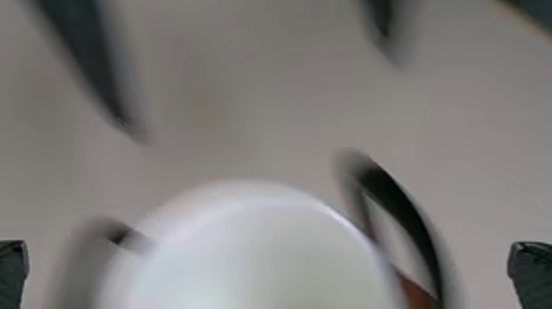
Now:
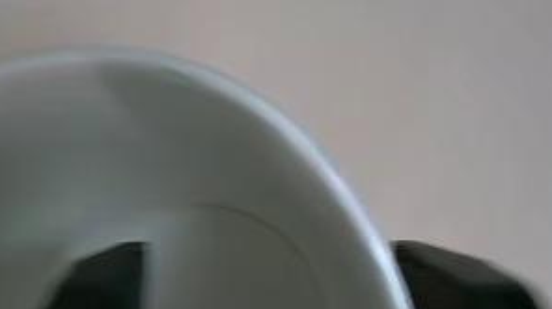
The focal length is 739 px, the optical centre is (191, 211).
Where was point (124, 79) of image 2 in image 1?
moved
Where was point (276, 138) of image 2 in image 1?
moved
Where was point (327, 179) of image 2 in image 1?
moved
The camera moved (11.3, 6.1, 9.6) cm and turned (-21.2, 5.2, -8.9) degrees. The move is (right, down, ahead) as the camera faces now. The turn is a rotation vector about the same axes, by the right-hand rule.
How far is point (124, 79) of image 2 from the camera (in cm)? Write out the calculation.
In image 1: it moved, so can't triangulate
Depth by eye ≈ 8.7 cm
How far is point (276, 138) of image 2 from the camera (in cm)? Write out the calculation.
In image 1: it moved, so can't triangulate
Depth by eye ≈ 8.3 cm
